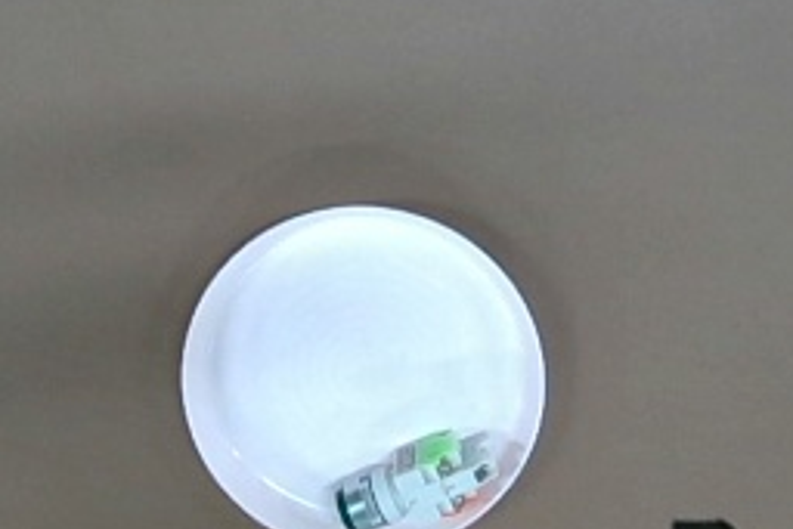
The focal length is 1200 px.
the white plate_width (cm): 18.3
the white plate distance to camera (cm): 61.1
